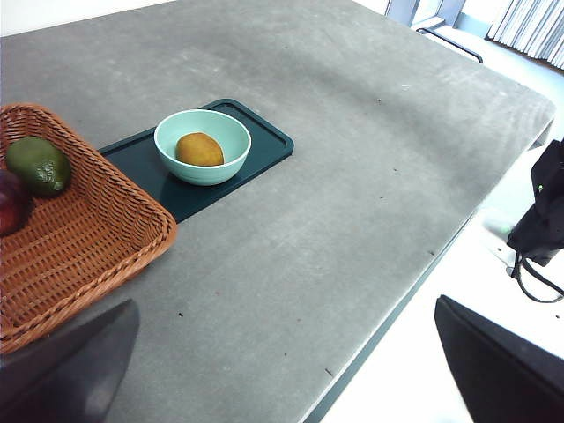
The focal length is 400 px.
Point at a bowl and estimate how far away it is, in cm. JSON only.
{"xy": [224, 128], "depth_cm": 56.1}
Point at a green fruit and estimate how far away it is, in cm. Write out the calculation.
Location: (33, 159)
Endpoints: (16, 141), (62, 189)
Size in pixels = √((62 − 16)² + (189 − 141)²) = 66 px
True size ≈ 7.5 cm
Depth = focal length × true size / size in pixels = 400 × 7.5 / 66 = 45.5 cm
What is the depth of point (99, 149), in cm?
54.9
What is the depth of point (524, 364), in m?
0.08
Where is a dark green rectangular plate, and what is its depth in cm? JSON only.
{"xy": [132, 154], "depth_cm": 55.6}
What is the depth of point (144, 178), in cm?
52.9
